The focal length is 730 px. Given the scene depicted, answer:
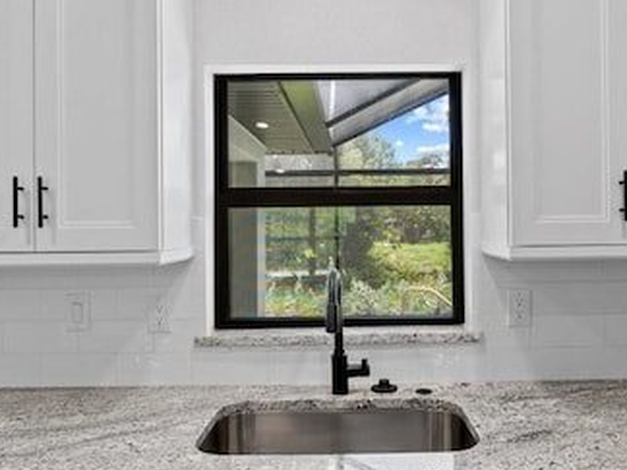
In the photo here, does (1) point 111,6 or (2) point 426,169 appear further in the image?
(2) point 426,169

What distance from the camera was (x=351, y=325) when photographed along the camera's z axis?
8.00 ft

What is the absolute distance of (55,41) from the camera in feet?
6.47

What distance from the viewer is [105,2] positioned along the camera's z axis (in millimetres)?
1971

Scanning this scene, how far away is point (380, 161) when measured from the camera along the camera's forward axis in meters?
2.49

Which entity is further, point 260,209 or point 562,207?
point 260,209

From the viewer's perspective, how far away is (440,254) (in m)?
2.47

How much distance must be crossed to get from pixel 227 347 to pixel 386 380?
516 millimetres

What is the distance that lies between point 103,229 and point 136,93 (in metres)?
0.37

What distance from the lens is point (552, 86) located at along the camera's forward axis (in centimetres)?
191

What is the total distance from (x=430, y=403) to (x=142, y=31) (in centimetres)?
131

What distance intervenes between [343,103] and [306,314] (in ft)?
2.41

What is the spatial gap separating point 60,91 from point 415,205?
45.9 inches

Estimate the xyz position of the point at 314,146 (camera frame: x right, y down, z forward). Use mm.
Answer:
(6, -308, 2512)

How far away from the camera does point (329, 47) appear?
2361 millimetres

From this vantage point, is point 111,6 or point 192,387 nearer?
point 111,6

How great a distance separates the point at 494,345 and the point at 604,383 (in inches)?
14.1

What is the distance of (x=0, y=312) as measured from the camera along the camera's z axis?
92.9 inches

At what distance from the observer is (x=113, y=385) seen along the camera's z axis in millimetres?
2352

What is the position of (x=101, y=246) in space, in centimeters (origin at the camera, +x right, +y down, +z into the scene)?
(-56, 3, 198)

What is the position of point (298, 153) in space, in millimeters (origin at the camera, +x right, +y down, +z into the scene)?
(-48, -282, 2517)
